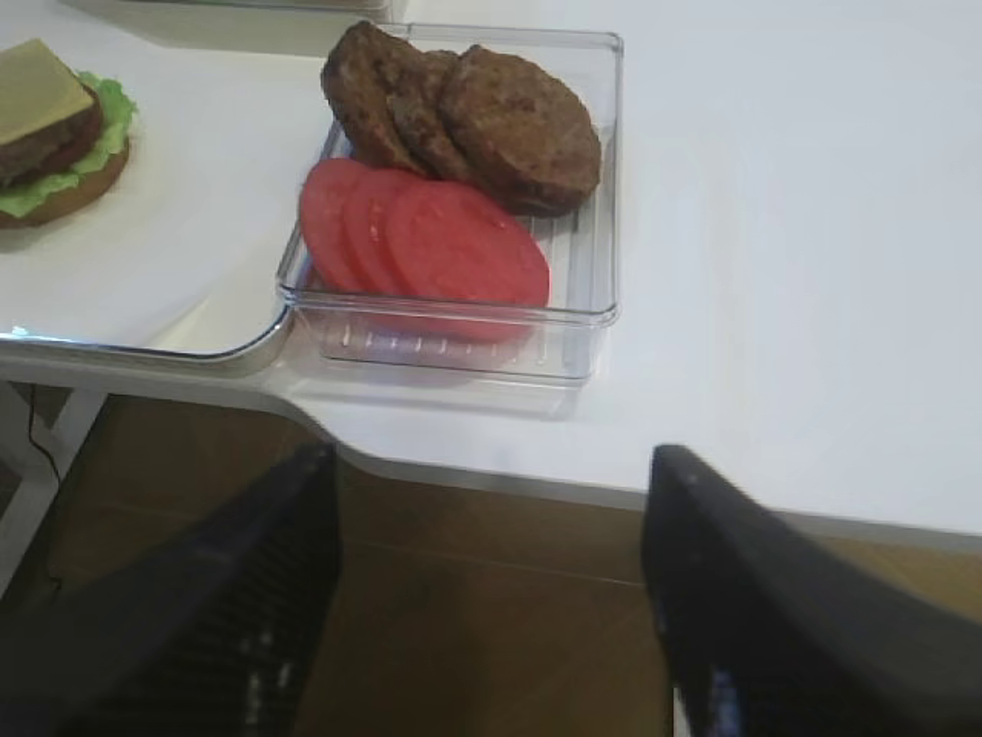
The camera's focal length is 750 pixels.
Prompt: gripper has to go right for the hamburger at <54, 129>?
Response: No

Prompt: In the approach direction, what's the distance between the fingertips and the hamburger at <54, 129>? Report lengths in millimeters.
Response: Roughly 266 millimetres.

Prompt: Homework: given the wrist camera view, must the robot's hand move up or down to point directly at the hamburger at <54, 129>?
Response: Up in the wrist-cam view.

